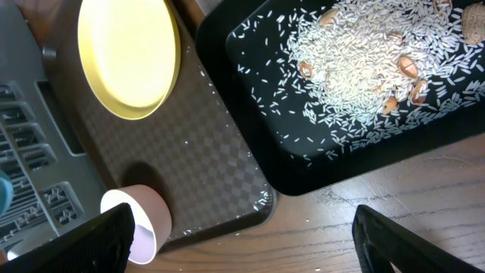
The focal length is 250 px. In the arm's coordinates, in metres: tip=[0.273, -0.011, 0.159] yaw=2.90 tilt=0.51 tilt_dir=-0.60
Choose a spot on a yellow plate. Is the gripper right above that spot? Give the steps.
Yellow plate: pixel (129, 39)
Where the gripper would land: (321, 133)
Gap right in the picture ≈ -0.255 m
Gap up in the picture ≈ 0.098 m
Picture right, in the arm's axes = (cos(yaw), sin(yaw)) = (cos(2.90), sin(2.90)) = (-0.971, 0.239)
Picture up, in the arm's axes = (-sin(yaw), cos(yaw)) = (-0.239, -0.971)
Move = gap right × picture right + gap up × picture up = -0.255 × (-0.971, 0.239) + 0.098 × (-0.239, -0.971) = (0.224, -0.156) m
Target = tip + move = (0.273, -0.011) + (0.224, -0.156) = (0.497, -0.167) m
Distance to move = √(0.224² + (-0.156)²) = 0.273 m
Lined up (within 0.02 m)? 0.273 ≥ 0.02, so no
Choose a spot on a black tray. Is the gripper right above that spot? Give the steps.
Black tray: pixel (295, 179)
Where the gripper would land: (321, 133)
Gap right in the picture ≈ -0.019 m
Gap up in the picture ≈ -0.049 m
Picture right, in the arm's axes = (cos(yaw), sin(yaw)) = (cos(2.90), sin(2.90)) = (-0.971, 0.239)
Picture up, in the arm's axes = (-sin(yaw), cos(yaw)) = (-0.239, -0.971)
Move = gap right × picture right + gap up × picture up = -0.019 × (-0.971, 0.239) + (-0.049) × (-0.239, -0.971) = (0.030, 0.043) m
Target = tip + move = (0.273, -0.011) + (0.030, 0.043) = (0.303, 0.032) m
Distance to move = √(0.030² + 0.043²) = 0.052 m
Lined up (within 0.02 m)? 0.052 ≥ 0.02, so no
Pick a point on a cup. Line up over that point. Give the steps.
Cup: pixel (150, 211)
Where the gripper would land: (321, 133)
Gap right in the picture ≈ -0.208 m
Gap up in the picture ≈ -0.130 m
Picture right, in the arm's axes = (cos(yaw), sin(yaw)) = (cos(2.90), sin(2.90)) = (-0.971, 0.239)
Picture up, in the arm's axes = (-sin(yaw), cos(yaw)) = (-0.239, -0.971)
Move = gap right × picture right + gap up × picture up = -0.208 × (-0.971, 0.239) + (-0.130) × (-0.239, -0.971) = (0.233, 0.077) m
Target = tip + move = (0.273, -0.011) + (0.233, 0.077) = (0.506, 0.066) m
Distance to move = √(0.233² + 0.077²) = 0.245 m
Lined up to begin with (within 0.02 m)? 0.245 ≥ 0.02, so no
